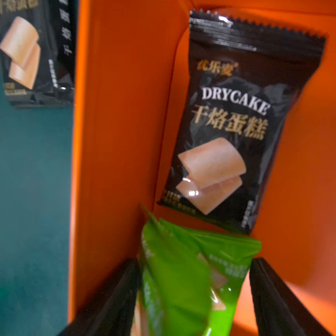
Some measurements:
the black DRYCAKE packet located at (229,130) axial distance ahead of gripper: 1.7cm.
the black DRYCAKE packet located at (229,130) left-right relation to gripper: Right.
